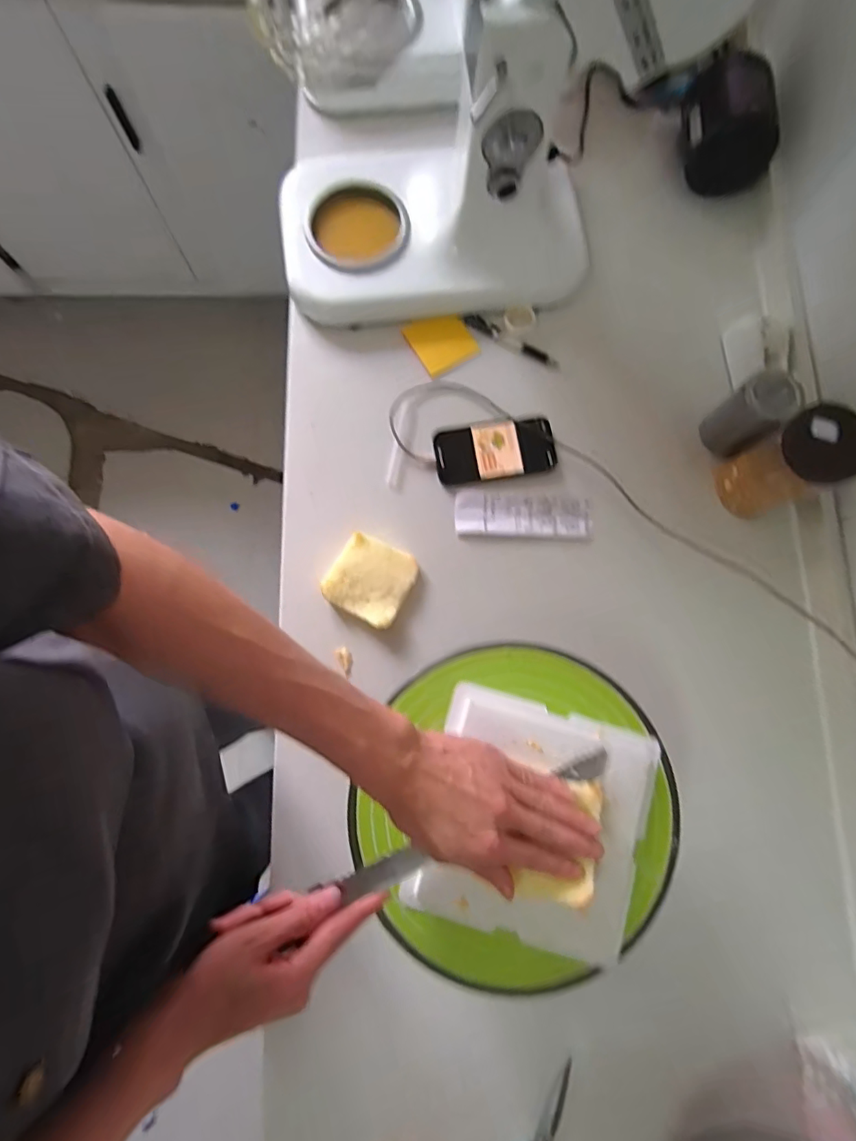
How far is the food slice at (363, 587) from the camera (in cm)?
63.3
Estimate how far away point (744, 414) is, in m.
0.609
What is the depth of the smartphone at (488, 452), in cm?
67.3
